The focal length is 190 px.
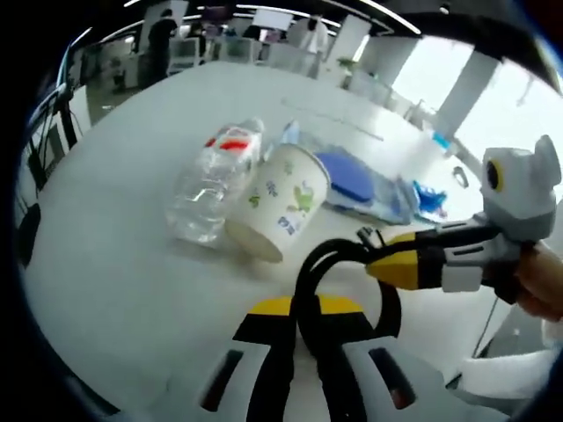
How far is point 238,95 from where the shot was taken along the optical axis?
36.9 centimetres

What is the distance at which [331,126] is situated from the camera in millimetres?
389

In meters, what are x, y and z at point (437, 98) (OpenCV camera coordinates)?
(2.317, -1.987, 2.005)

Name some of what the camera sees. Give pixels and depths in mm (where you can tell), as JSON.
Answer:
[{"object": "printed paper cup", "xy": [277, 211], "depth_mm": 125}, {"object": "clear plastic bottle", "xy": [211, 180]}, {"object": "white table", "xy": [114, 264]}, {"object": "coiled black cable", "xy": [310, 268]}]

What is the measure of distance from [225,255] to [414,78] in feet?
14.080

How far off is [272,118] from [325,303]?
1.125 feet

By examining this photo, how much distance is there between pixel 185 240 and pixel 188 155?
12.7cm

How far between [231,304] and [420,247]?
17.0 cm

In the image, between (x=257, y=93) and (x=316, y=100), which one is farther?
(x=316, y=100)

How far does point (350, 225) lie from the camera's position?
0.216 m

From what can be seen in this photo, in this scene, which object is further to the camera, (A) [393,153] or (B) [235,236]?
(A) [393,153]

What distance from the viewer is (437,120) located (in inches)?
52.75

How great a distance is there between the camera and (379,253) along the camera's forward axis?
15.2cm

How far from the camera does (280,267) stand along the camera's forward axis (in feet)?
0.522

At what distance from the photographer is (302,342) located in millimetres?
124

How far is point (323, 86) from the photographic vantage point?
0.704 metres

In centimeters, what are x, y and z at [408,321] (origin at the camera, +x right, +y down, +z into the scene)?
(12.2, 11.7, 15.9)

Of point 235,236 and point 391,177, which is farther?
point 391,177
